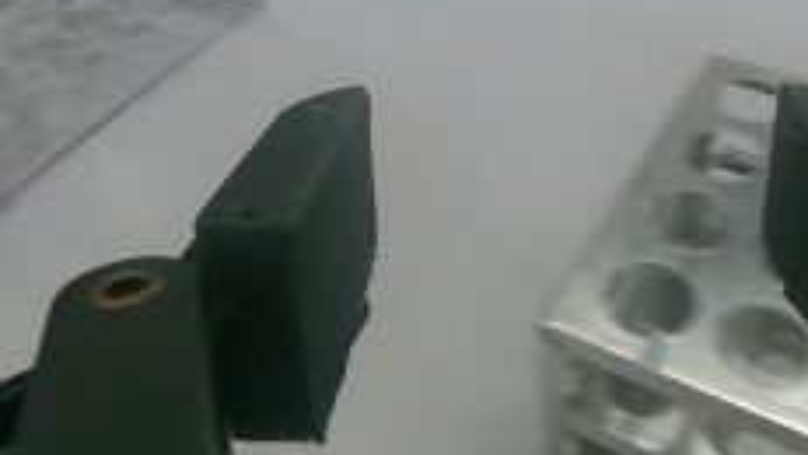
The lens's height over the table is 7.8 inches.
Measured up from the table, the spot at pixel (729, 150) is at 2.9 inches.
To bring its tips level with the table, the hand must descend 4.6 inches.
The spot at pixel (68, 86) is 0.8 inches above the table.
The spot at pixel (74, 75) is 1.0 inches above the table.
